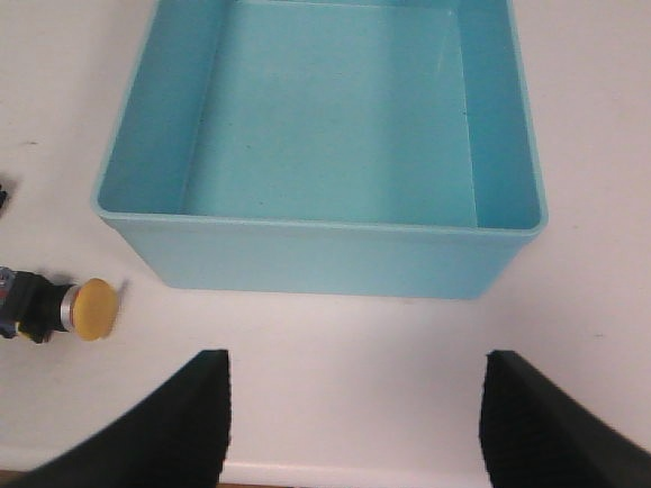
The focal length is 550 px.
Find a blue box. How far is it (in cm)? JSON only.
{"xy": [338, 146], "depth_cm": 43.3}
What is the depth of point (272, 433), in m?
0.34
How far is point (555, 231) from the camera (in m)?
0.41
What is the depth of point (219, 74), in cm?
46.5
